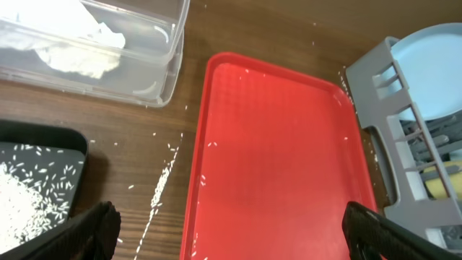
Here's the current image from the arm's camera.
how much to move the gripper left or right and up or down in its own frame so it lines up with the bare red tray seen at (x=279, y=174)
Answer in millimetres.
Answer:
Right by 75 mm; down by 147 mm
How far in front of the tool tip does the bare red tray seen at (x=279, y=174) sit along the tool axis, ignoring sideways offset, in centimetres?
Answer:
About 22.4 cm
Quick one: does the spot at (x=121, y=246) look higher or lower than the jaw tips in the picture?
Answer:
Lower
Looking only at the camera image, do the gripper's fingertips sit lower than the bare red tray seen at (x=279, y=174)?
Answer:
Yes
